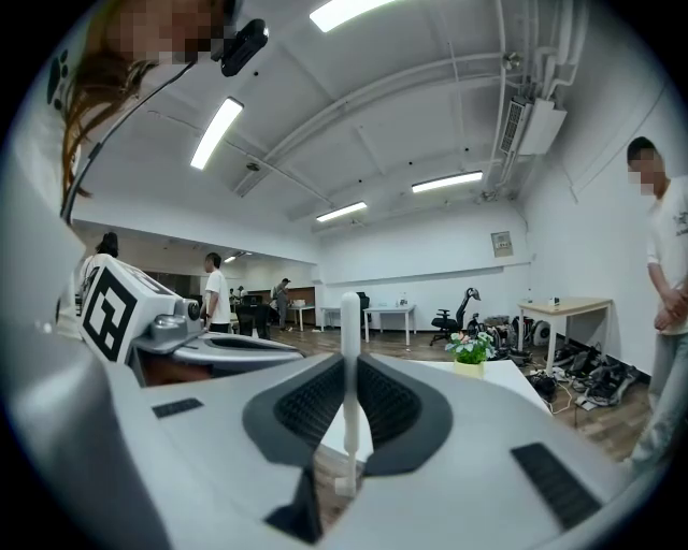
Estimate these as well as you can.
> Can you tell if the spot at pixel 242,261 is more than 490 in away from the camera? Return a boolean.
false
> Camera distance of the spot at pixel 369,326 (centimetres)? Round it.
444 cm.
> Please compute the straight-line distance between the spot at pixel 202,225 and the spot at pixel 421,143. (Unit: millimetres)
About 4427 mm, straight-line.
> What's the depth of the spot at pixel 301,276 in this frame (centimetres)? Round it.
Somewhere near 580 cm.
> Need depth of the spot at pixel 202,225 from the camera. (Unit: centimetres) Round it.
Roughly 258 cm.
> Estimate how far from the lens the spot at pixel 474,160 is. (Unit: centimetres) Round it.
The camera is 224 cm from the spot at pixel 474,160.
